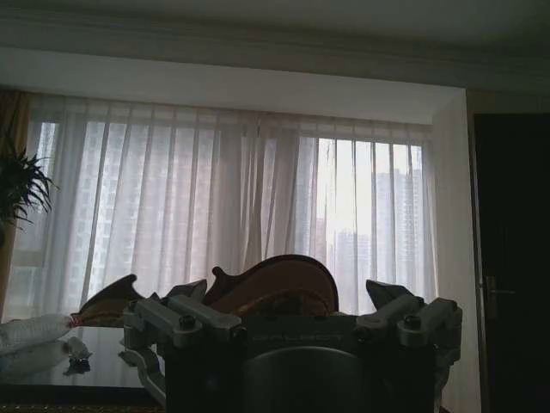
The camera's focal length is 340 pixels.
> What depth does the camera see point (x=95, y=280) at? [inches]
105.8 inches
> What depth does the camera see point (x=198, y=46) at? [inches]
83.1 inches
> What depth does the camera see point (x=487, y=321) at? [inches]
73.8 inches
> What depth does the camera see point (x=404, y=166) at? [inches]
120.1 inches
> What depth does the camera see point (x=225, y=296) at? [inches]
85.2 inches
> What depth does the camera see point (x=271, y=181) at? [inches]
116.1 inches
